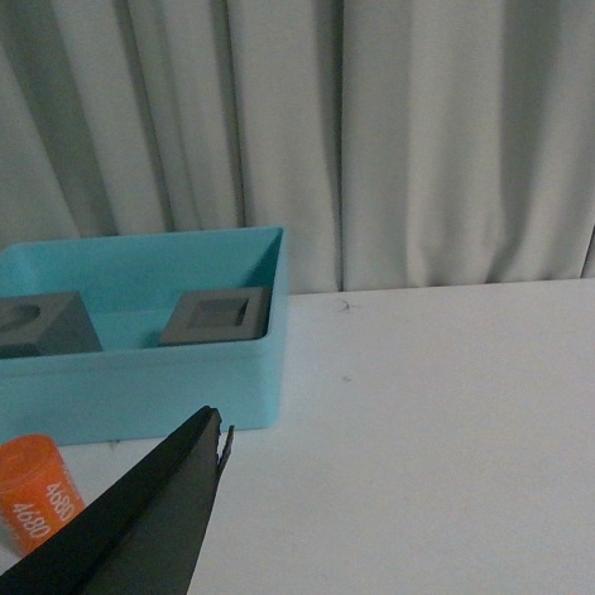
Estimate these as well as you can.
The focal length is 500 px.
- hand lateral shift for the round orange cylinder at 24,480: 226 millimetres to the left
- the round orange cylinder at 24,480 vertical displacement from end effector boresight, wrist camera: 192 millimetres down
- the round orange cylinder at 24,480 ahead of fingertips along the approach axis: 141 millimetres
